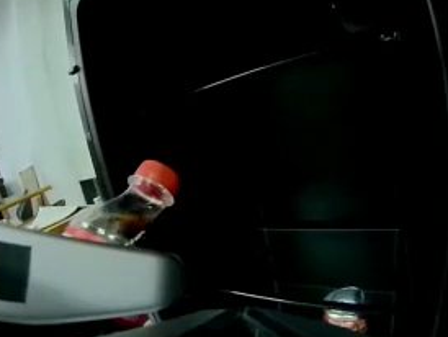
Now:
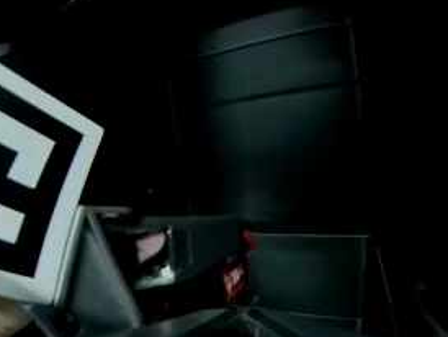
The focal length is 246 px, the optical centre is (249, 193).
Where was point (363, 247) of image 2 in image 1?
[396, 238]
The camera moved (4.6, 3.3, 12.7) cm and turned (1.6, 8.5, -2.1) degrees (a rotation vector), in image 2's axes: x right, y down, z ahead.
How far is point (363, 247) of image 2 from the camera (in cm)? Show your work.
In image 1: (396, 238)
Lens distortion: too large to triangulate
Depth ≈ 31.6 cm
